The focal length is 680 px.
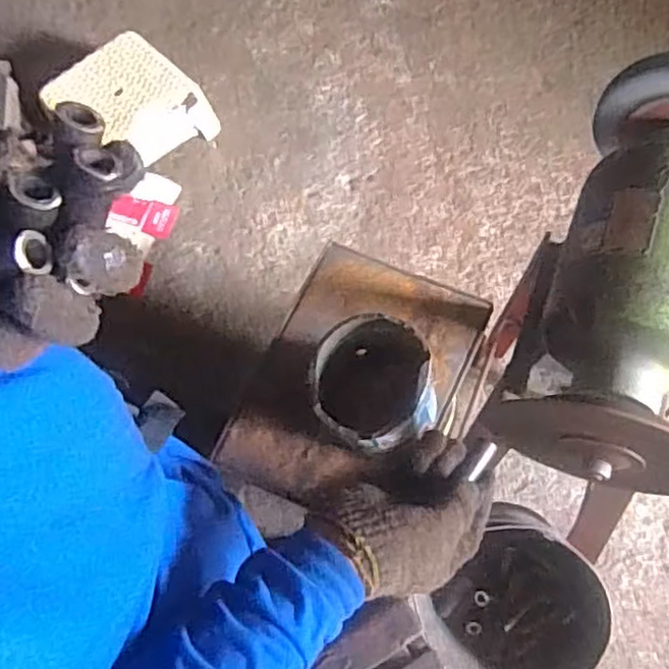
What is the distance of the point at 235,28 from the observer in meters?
1.954

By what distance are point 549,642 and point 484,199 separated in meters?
1.088

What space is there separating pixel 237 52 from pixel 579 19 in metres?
0.948

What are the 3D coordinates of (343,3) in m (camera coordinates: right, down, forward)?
(0.034, -0.929, 1.984)

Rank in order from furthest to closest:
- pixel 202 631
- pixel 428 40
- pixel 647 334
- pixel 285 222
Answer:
pixel 428 40
pixel 285 222
pixel 647 334
pixel 202 631

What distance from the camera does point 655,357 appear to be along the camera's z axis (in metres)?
0.540

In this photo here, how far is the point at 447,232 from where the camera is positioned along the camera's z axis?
164.6 cm

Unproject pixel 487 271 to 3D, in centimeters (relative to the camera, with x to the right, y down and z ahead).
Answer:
(36.5, -14.9, 159.4)

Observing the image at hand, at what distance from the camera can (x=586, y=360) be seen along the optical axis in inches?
23.04

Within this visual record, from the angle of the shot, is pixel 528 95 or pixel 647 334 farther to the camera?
pixel 528 95

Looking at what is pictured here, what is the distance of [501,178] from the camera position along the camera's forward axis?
66.77 inches

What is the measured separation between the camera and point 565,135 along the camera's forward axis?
1.729 metres

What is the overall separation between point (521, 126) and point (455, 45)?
0.315 metres

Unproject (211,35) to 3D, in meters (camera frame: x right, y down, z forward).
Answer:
(-0.326, -0.812, 1.957)

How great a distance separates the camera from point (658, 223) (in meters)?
0.545

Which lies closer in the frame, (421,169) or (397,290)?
(397,290)

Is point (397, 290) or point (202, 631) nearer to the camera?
point (202, 631)

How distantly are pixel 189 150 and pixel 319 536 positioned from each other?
1486 millimetres

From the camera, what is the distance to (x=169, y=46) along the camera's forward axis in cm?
200.0

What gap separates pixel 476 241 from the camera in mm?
1627

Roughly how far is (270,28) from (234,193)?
52.8 centimetres

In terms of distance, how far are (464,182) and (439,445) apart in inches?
49.65

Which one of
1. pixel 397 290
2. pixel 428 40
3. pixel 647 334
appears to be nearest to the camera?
pixel 647 334
